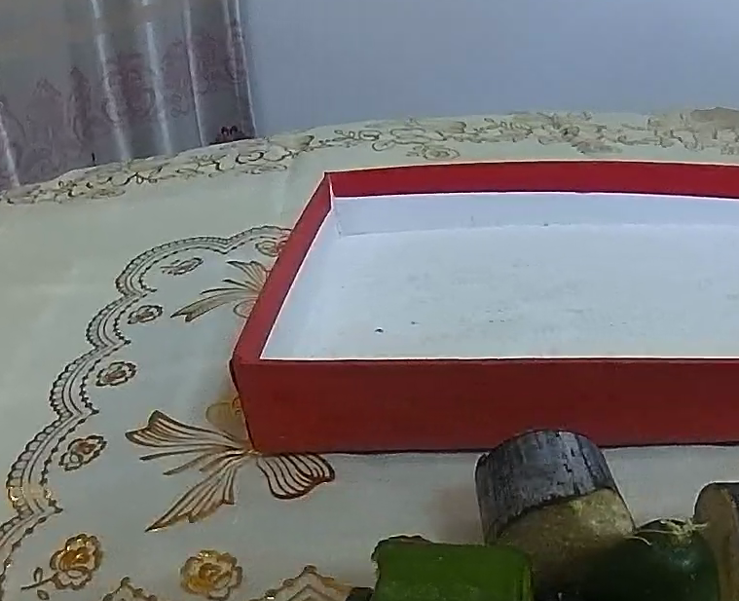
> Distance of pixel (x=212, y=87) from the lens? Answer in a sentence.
Pixel (x=212, y=87) lies at roughly 131.0 centimeters from the camera.
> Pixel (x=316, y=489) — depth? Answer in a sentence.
Pixel (x=316, y=489) appears at a camera distance of 21.0 centimeters.
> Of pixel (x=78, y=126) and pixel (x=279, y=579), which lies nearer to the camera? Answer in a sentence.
Weighing pixel (x=78, y=126) against pixel (x=279, y=579) for camera distance, the nearer is pixel (x=279, y=579).
